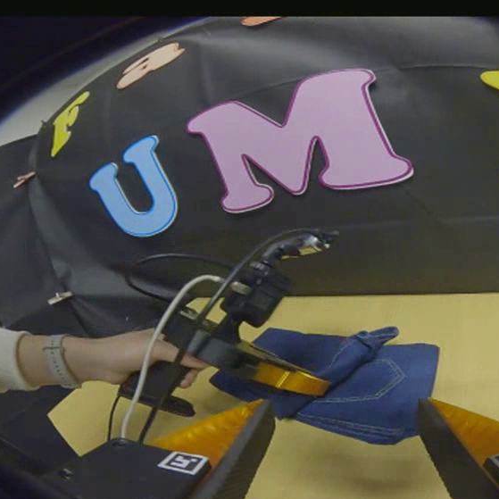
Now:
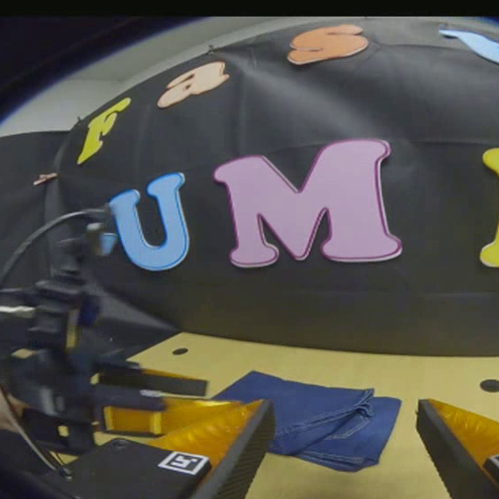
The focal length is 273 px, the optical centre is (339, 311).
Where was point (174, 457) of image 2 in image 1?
on the gripper
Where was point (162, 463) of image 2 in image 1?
on the gripper
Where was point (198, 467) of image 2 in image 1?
on the gripper
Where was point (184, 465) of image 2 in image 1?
on the gripper
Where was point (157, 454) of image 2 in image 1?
on the gripper
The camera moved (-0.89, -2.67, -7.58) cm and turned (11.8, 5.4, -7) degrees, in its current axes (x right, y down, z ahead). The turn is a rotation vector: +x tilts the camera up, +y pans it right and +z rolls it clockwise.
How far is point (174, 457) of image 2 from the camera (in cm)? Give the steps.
Match in image 1: it moves with the camera, so can't triangulate
Depth by eye ≈ 6.7 cm
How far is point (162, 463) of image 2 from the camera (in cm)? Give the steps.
Match in image 1: it moves with the camera, so can't triangulate
Depth by eye ≈ 6.0 cm
